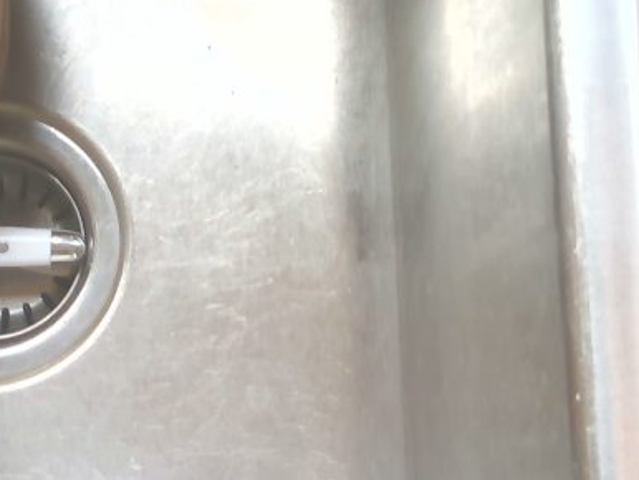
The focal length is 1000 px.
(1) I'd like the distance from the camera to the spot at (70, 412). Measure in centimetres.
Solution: 40.4
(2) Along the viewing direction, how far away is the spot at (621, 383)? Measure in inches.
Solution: 8.4
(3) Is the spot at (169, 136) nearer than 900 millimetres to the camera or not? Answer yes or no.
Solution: Yes
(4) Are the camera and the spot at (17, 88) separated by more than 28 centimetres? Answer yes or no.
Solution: Yes
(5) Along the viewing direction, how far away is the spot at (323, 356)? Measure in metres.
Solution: 0.414
